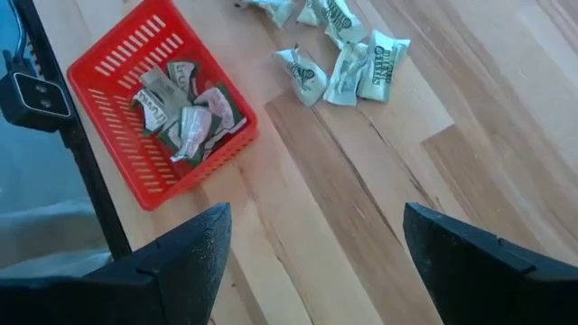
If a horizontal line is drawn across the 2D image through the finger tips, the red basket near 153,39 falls above it.
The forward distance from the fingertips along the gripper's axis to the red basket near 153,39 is 19.8 centimeters.
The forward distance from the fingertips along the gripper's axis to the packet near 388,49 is 17.3 centimeters.
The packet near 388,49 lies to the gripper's right.
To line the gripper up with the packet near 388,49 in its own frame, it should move 7.0 centimeters right and 5.9 centimeters up.
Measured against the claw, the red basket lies left.
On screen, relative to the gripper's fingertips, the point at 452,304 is lower.
